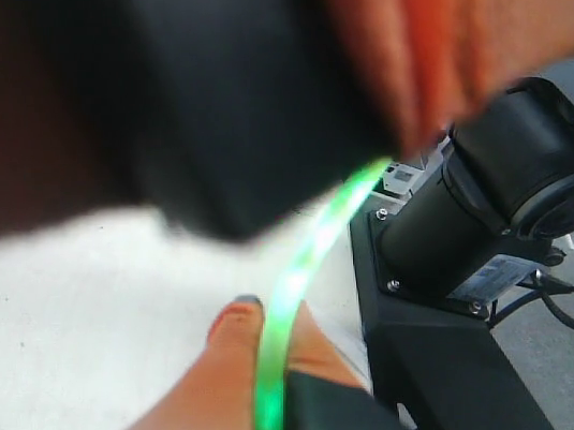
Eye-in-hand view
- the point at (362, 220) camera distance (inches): 16.0
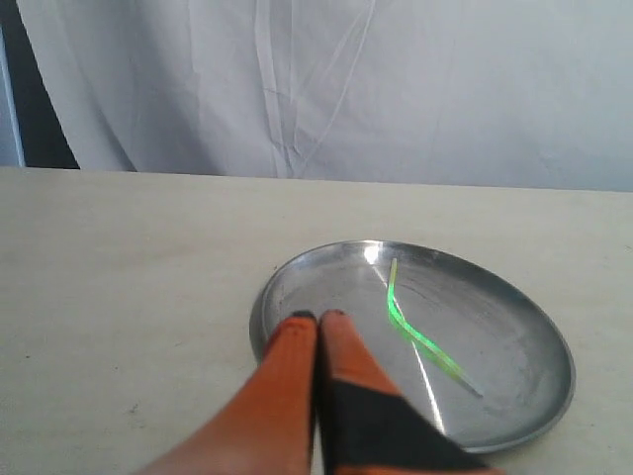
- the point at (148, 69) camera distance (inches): 30.2
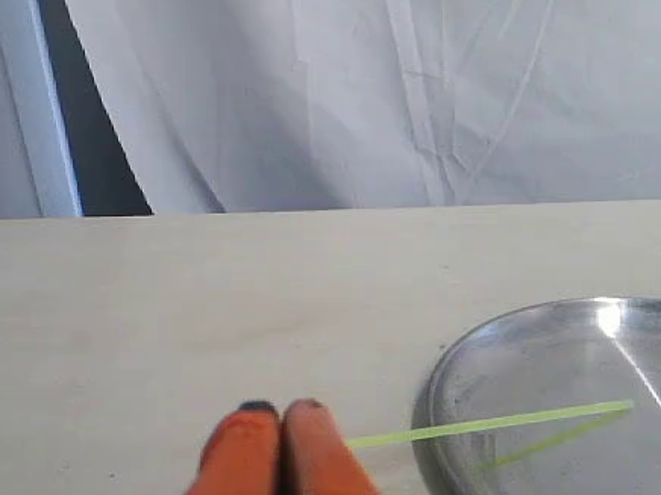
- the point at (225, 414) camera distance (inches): 17.7
